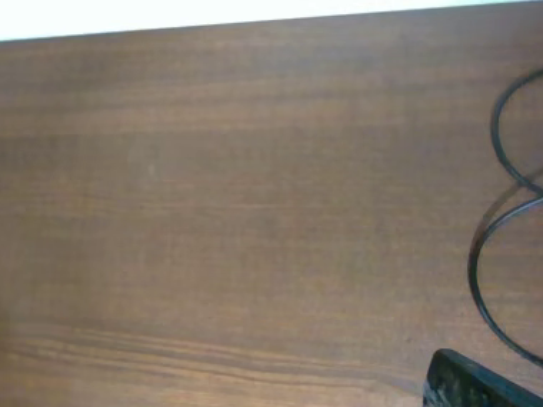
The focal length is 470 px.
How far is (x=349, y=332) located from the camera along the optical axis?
467mm

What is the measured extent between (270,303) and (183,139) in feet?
0.705

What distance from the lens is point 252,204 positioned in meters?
0.511

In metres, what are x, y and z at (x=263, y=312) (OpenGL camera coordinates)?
(-0.009, -0.111, -0.477)

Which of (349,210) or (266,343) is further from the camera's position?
(349,210)

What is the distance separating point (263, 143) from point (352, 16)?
193 millimetres

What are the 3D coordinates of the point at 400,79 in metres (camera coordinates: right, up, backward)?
(0.142, 0.139, -0.545)

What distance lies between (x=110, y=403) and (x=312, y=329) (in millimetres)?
220

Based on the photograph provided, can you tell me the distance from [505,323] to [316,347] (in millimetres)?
174

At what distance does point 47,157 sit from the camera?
0.546m

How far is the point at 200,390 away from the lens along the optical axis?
456 mm

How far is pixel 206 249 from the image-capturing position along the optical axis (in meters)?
0.500

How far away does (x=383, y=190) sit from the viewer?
0.508 meters

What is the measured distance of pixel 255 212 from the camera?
1.669 ft

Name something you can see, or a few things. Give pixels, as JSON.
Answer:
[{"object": "thin black cable", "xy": [536, 187]}]

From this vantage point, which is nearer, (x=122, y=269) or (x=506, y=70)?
(x=122, y=269)

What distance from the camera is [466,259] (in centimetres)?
48.2

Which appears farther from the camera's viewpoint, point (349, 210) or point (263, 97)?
point (263, 97)
